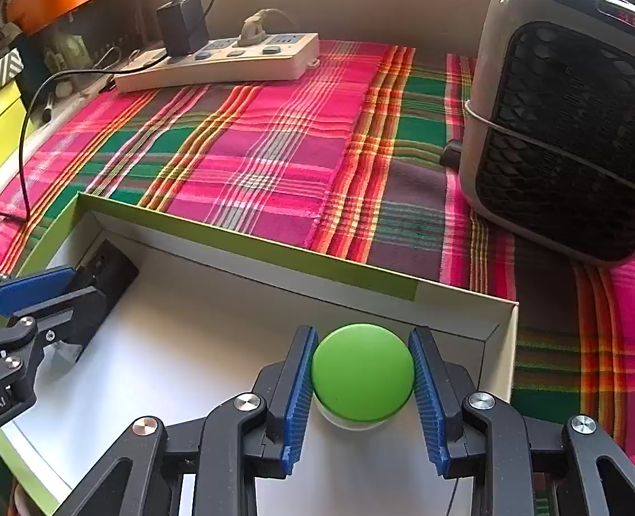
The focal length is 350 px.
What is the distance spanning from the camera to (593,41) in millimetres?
75

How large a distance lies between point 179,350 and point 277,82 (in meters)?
0.26

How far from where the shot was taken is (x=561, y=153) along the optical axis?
0.11m

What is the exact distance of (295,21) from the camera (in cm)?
40.3

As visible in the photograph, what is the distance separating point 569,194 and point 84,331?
0.24 m

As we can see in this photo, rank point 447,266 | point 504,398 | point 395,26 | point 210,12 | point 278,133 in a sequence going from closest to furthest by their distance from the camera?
point 504,398, point 447,266, point 278,133, point 395,26, point 210,12

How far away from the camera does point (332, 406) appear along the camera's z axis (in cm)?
9.9

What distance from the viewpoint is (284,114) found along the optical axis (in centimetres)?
25.5

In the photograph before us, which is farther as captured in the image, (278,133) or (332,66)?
(332,66)

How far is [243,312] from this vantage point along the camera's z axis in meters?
0.16

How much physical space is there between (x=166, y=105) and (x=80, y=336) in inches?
9.85

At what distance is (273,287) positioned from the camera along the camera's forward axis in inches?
6.34

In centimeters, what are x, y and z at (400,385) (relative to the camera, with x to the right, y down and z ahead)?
(2.5, 4.0, 10.0)

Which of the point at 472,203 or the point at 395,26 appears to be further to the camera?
the point at 395,26

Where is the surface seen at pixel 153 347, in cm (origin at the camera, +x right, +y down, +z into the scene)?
(-8.0, 4.3, 15.0)

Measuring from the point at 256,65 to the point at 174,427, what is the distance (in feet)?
1.01

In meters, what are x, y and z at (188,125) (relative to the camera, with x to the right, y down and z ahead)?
(-0.113, -0.111, 0.266)

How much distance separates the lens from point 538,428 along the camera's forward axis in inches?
2.48

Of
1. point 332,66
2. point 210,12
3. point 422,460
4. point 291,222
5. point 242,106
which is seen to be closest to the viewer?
point 422,460

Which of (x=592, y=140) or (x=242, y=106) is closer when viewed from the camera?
(x=592, y=140)

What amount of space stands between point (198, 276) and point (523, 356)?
160 millimetres

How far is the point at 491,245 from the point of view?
164 mm

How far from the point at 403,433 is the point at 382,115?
8.59 inches
